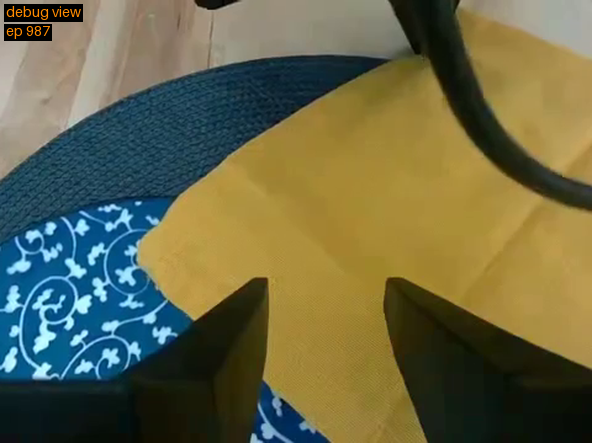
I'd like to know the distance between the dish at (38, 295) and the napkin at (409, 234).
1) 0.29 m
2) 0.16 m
2
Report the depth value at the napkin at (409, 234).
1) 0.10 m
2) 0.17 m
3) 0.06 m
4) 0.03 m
2
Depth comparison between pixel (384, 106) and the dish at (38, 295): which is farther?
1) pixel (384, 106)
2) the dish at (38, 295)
1
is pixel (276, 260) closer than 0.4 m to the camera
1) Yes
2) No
1
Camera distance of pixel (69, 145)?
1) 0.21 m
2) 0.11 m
1
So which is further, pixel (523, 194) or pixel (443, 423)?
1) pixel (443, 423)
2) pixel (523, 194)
2
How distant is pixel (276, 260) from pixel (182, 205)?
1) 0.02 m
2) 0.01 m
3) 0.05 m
3
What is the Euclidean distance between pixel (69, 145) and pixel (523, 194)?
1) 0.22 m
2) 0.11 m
1
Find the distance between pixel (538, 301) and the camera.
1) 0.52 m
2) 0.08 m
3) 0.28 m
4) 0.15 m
4
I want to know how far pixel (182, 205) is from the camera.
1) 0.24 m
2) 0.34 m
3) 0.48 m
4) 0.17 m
4
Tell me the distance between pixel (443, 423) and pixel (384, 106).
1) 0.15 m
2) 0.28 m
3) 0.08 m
1
